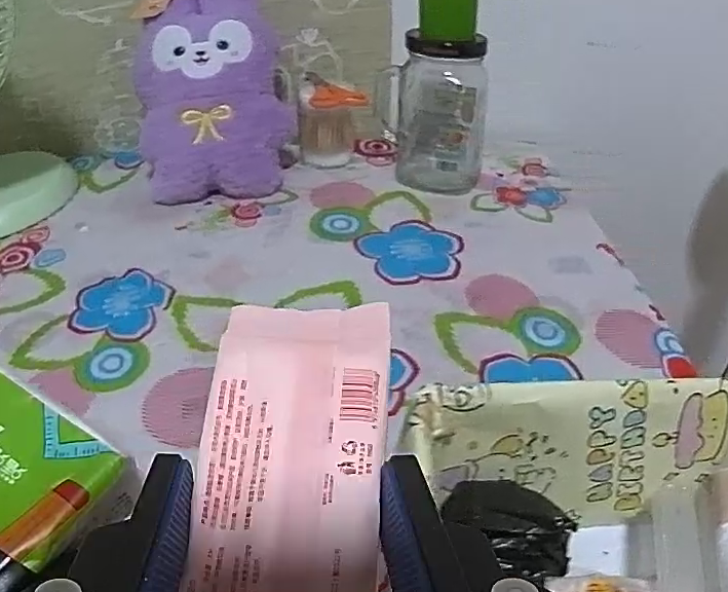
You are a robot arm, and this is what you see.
Give me the range from the camera to the flat pink pack at 291,494. (in cm) Number only. Answer: 11.7
Range to the purple plush toy at 206,94 in cm? Number only. Answer: 51.6
The point at 175,337 — depth in cm? Number only. Answer: 39.6
At what distance from the camera does the point at 140,35 appear in cm? Number only. Answer: 58.6
Depth of the point at 225,260 from the viewer in cm? Number only. Answer: 47.3
Find the distance between the point at 180,226 and the purple plush toy at 206,94. (in cm) Number only. Answer: 11.9
Find the distance between the point at 390,77 and the camera. (in cm) Number only. Answer: 64.7
